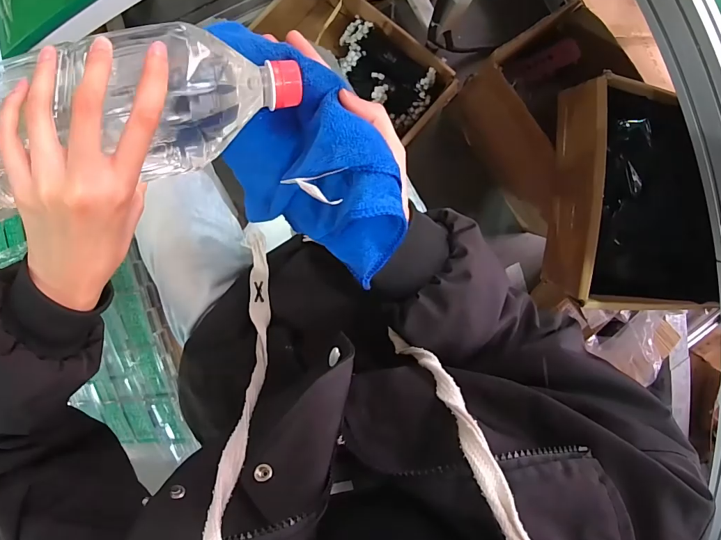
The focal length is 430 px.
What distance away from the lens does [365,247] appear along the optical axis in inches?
11.04

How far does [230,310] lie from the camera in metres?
0.452

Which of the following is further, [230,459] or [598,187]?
[598,187]

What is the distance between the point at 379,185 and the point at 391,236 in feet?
0.132

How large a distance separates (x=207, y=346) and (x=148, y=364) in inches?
17.77

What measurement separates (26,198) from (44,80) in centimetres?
6.1

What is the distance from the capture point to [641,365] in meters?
0.872

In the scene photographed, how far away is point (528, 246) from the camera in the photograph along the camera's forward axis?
1.074 m

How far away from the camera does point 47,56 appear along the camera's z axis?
158 millimetres

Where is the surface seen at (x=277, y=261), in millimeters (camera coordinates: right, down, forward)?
(-91, -9, 467)

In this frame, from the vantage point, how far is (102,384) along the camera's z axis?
802 mm

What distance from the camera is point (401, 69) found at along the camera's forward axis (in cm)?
89.3

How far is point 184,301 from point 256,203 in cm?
21.5

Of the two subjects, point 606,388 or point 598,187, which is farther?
point 598,187

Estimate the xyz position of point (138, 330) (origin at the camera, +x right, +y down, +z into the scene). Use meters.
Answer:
(-0.450, 0.136, 0.792)

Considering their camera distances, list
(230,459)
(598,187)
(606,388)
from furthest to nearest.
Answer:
(598,187), (606,388), (230,459)

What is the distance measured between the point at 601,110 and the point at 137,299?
0.880 metres

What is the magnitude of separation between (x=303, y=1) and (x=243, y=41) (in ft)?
2.645

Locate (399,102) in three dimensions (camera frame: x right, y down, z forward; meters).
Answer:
(0.093, -0.376, 0.917)

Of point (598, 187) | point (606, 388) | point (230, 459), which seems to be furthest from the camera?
point (598, 187)

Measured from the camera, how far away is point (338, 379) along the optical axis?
25.9 centimetres

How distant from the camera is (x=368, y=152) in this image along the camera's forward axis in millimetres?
237
